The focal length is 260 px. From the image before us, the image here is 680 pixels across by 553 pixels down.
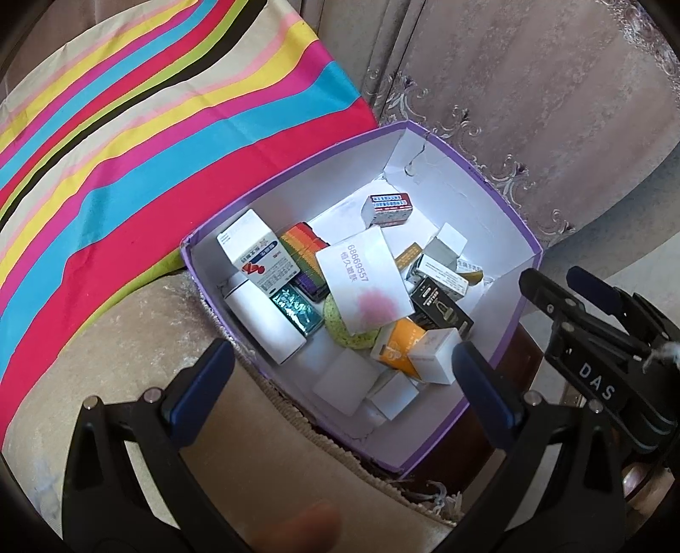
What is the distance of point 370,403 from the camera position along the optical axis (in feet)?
0.77

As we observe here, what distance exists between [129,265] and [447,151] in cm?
36.2

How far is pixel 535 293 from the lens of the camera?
0.13 meters

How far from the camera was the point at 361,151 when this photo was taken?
0.28 m

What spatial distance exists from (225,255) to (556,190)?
0.95 m

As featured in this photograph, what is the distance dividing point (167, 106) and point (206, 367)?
1.166 ft

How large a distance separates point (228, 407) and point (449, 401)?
6.93 inches

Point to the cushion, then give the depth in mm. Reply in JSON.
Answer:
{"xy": [127, 341], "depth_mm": 115}

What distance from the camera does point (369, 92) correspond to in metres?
0.88

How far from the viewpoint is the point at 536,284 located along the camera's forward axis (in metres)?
0.13

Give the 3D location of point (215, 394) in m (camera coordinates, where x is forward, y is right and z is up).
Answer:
(0.085, -0.050, -0.050)

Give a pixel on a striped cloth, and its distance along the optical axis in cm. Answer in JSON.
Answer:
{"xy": [148, 128], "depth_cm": 22.3}

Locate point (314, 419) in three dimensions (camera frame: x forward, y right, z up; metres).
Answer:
(0.140, -0.018, -0.094)

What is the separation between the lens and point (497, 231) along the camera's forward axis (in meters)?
0.30

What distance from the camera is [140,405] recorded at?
0.06 meters

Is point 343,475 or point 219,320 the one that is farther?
point 219,320

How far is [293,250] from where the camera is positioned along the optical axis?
276 millimetres

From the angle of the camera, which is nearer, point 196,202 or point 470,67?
point 196,202

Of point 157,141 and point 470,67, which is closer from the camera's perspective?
point 157,141
